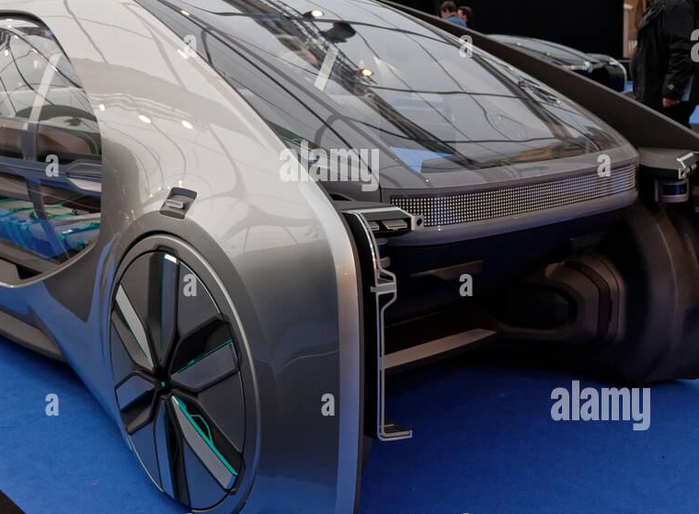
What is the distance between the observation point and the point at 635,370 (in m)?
2.65

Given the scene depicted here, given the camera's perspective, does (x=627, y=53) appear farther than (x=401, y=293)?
Yes

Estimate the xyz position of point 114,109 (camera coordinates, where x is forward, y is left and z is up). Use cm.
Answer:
(215, 57, 36)

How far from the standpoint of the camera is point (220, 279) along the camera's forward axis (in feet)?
5.74

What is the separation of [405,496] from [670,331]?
0.95 meters

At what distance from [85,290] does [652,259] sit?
153 cm

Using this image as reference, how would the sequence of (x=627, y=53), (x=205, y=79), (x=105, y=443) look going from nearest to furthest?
(x=205, y=79) < (x=105, y=443) < (x=627, y=53)

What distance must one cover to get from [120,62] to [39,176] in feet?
1.77

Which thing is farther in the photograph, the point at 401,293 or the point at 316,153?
the point at 401,293

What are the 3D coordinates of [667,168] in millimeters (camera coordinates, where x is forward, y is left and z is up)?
(2386, -840, 235)

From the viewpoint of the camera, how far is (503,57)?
2.82 meters

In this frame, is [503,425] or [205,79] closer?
[205,79]

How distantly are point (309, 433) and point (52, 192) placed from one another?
3.99 ft

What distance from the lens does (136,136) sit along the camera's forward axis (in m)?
2.07

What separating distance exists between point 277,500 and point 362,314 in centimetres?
43

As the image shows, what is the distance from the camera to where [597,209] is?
2185 millimetres

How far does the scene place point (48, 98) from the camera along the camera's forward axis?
2539 mm

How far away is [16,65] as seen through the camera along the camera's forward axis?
276 centimetres

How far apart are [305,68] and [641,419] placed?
4.37ft

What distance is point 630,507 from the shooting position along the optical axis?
206 centimetres

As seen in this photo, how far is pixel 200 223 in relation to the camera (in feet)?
5.94

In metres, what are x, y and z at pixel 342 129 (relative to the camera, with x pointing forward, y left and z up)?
(1.94, 0.02, 0.28)

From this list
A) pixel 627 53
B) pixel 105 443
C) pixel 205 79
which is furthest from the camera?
pixel 627 53
